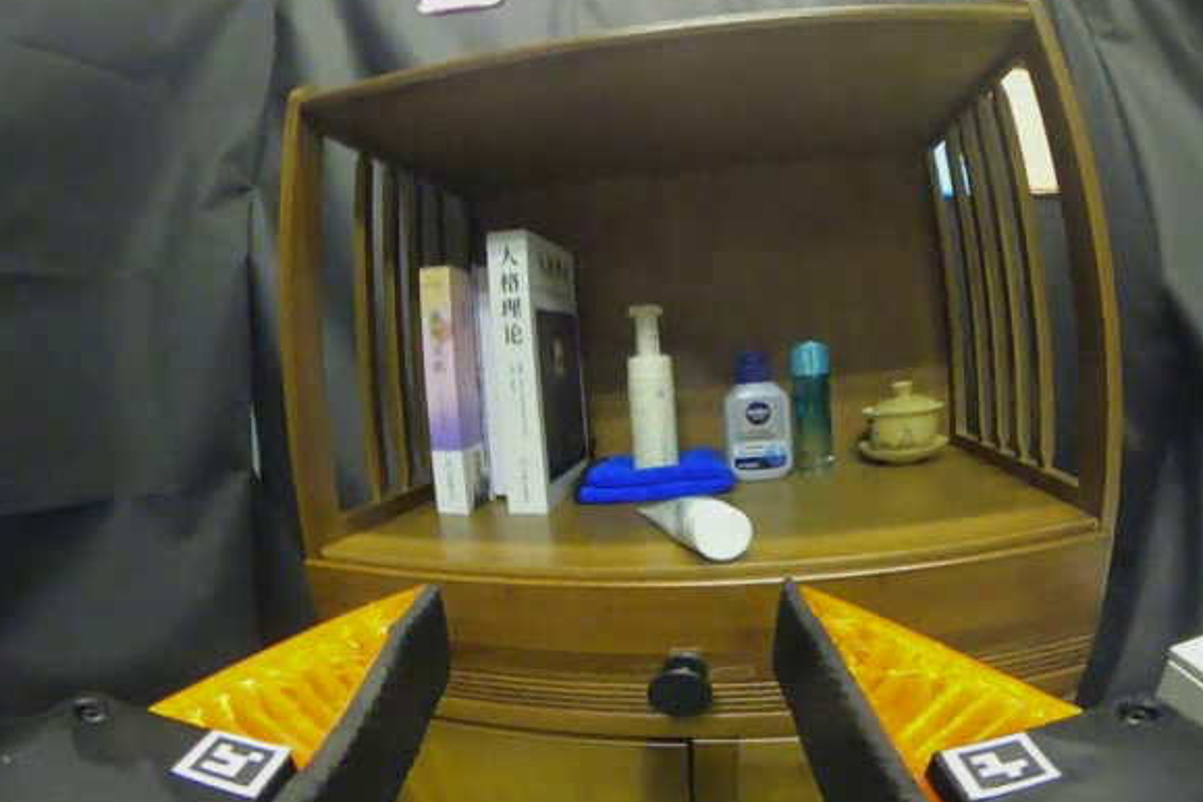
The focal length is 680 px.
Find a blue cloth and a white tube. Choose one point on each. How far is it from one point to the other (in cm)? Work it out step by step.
Blue cloth: at (618, 485), depth ~ 57.2 cm
White tube: at (709, 526), depth ~ 39.2 cm
Gap across the image ~ 6.1 cm
Depth gap = 57.2 - 39.2 = 18.0 cm
Straight-line distance = sqrt(gap across the image**2 + depth gap**2) = sqrt(6.1**2 + 18.0**2) = 19.0 cm
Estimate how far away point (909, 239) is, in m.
0.709
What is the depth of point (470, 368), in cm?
57.6
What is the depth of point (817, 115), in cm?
58.5
